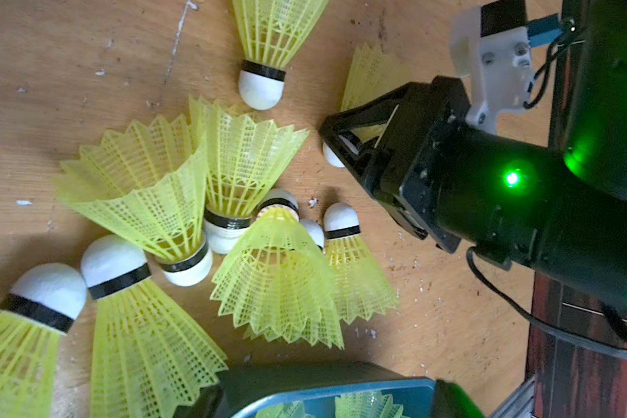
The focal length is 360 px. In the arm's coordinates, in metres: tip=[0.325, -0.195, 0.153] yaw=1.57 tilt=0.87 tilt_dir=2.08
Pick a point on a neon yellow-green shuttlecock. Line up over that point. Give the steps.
Neon yellow-green shuttlecock: pixel (159, 358)
Where the gripper would land: (147, 288)
Gap right in the picture ≈ -0.002 m
Gap up in the picture ≈ -0.026 m
Picture right, in the arm's axes = (cos(yaw), sin(yaw)) = (cos(1.57), sin(1.57)) = (0.001, 1.000)
Picture up, in the arm's axes = (-sin(yaw), cos(yaw)) = (-1.000, 0.001)
Move = gap right * picture right + gap up * picture up = -0.002 * (0.001, 1.000) + (-0.026) * (-1.000, 0.001) = (0.026, -0.002) m
Target = tip + move = (0.325, -0.195) + (0.026, -0.002) = (0.351, -0.197) m
Distance to move = sqrt(0.026^2 + (-0.002)^2) = 0.026 m
Lined up before the move (within 0.02 m)? 0.026 >= 0.02, so no
